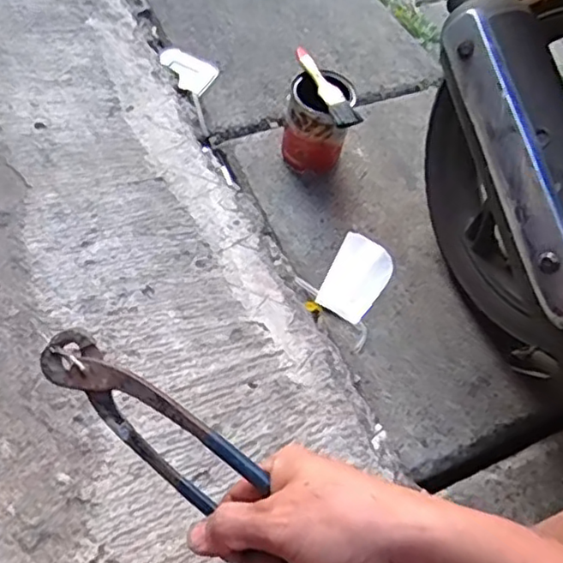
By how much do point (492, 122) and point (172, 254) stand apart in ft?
1.276

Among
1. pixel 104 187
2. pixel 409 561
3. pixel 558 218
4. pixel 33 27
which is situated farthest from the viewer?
pixel 33 27

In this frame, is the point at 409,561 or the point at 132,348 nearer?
the point at 409,561

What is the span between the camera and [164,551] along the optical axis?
0.556m

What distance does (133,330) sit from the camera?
672mm

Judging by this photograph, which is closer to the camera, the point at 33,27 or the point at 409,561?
the point at 409,561

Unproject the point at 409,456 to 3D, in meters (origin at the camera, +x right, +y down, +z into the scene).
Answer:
(0.152, 0.207, 0.785)

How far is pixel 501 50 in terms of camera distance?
1.978ft

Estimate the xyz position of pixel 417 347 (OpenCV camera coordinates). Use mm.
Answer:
(181, 86, 857)

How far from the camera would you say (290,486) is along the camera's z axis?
33.6cm

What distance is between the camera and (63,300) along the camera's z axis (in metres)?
0.657

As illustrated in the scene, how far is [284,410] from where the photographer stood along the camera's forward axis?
2.250 feet

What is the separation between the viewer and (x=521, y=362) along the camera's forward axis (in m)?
0.761

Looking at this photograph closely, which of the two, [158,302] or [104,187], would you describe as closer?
[158,302]

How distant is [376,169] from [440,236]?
0.169 metres

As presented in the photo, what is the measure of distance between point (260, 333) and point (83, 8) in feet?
2.268

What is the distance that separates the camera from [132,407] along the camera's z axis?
2.028 feet

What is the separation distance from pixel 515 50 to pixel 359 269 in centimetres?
38.4

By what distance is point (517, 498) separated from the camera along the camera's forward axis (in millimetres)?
778

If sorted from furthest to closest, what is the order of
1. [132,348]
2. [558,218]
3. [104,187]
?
[104,187], [132,348], [558,218]

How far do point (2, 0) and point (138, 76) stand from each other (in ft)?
0.862

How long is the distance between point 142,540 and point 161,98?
643 mm

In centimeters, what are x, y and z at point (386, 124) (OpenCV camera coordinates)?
(18.0, -27.1, 106.5)
